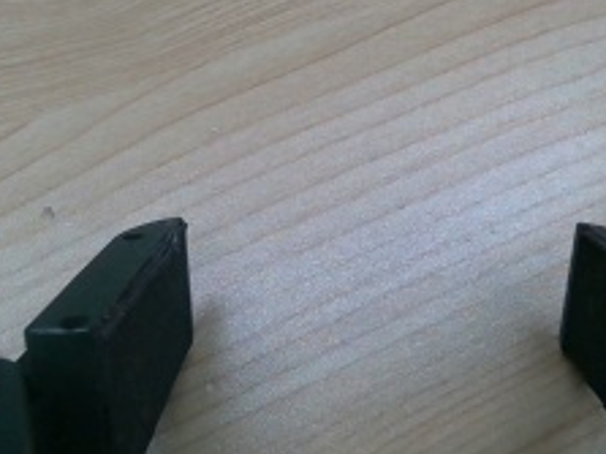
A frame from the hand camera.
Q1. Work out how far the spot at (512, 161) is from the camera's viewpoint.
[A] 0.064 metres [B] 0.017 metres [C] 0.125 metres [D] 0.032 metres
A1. C

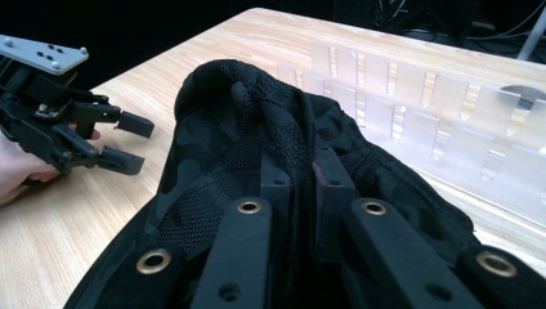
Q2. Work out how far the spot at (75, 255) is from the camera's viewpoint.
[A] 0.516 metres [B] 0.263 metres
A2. B

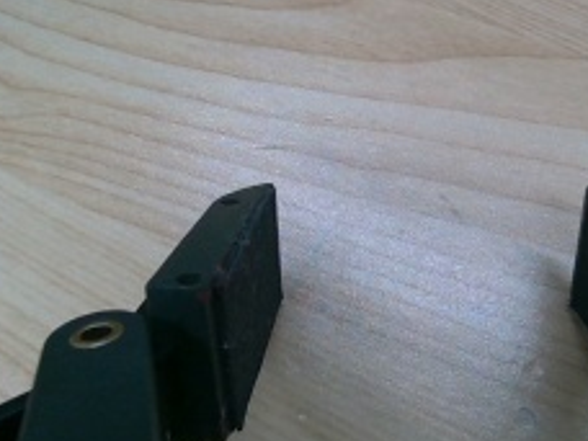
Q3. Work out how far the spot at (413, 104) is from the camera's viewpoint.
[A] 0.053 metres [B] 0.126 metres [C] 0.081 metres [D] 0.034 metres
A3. B

